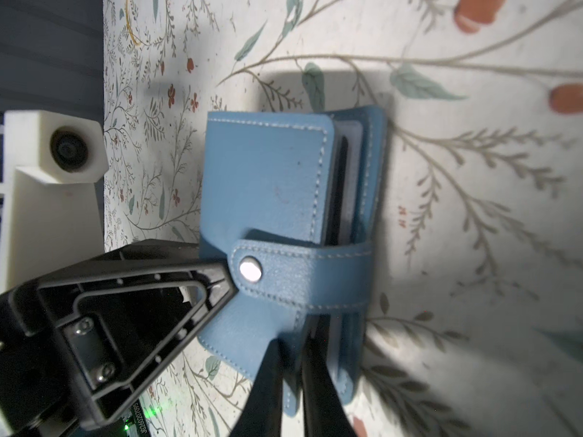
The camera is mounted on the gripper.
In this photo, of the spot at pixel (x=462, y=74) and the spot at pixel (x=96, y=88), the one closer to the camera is the spot at pixel (x=462, y=74).
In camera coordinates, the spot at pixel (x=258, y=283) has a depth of 9 cm.
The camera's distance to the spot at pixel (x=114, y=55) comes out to 33 cm.
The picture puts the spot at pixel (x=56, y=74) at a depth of 39 cm.
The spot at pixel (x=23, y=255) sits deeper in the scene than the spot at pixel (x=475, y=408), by 5 cm.
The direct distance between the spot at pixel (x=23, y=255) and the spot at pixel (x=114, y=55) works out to 32 cm.
